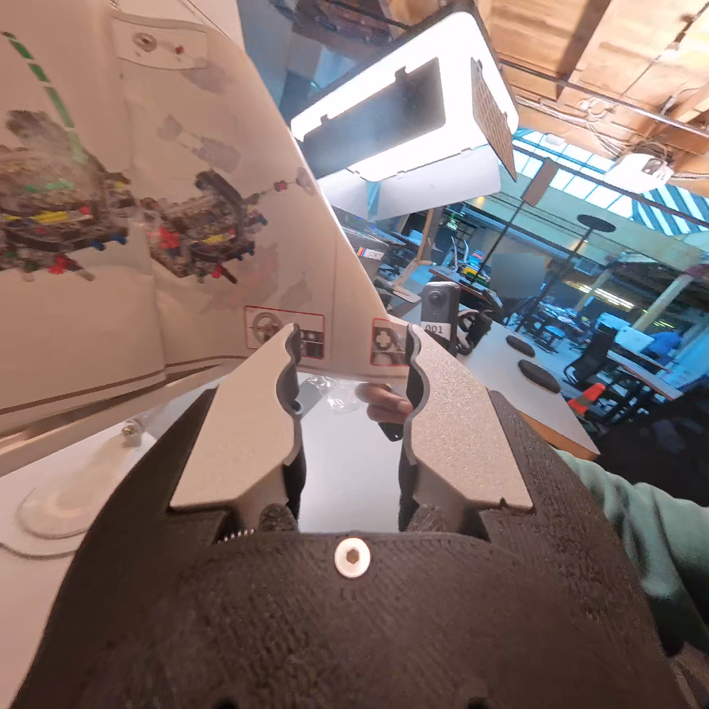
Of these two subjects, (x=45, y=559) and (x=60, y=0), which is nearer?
(x=60, y=0)

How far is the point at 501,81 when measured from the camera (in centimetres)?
35.1

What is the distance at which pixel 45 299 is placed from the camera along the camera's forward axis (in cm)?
13.2

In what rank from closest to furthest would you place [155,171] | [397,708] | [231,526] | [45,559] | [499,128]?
1. [397,708]
2. [231,526]
3. [155,171]
4. [45,559]
5. [499,128]

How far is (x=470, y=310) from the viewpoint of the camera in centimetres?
88.1

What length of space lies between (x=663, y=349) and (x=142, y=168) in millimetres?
6988

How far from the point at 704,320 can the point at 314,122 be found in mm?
7237

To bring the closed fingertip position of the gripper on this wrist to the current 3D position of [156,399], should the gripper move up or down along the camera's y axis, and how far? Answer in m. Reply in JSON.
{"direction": "down", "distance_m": 0.042}

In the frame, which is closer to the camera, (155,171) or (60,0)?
(60,0)

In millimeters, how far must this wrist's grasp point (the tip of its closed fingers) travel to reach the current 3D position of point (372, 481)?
328

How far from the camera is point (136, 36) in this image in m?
0.145

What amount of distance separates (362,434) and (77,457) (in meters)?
0.350

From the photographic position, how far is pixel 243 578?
47 millimetres

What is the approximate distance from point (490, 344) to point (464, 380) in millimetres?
1184

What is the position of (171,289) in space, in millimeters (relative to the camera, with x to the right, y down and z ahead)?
(-114, -41, 186)

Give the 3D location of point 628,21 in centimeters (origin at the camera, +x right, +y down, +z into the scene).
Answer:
(250.9, -305.0, 272.2)

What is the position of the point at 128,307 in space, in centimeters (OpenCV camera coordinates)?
(-12.2, -2.5, 16.1)

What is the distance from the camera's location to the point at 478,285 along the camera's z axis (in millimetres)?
3204

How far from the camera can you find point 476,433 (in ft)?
0.256

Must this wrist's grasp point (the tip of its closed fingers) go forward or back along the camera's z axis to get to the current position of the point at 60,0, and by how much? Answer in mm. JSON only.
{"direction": "back", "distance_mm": 34}

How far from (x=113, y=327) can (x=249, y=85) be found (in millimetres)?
150

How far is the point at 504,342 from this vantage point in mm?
1330

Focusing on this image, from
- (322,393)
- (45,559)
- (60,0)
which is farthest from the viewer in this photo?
(322,393)

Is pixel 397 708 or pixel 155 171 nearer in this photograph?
pixel 397 708

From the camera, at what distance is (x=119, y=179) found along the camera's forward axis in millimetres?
147

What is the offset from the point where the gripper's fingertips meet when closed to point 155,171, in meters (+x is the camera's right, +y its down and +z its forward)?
(-0.112, -0.088, 0.014)

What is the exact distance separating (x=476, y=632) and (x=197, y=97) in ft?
0.769
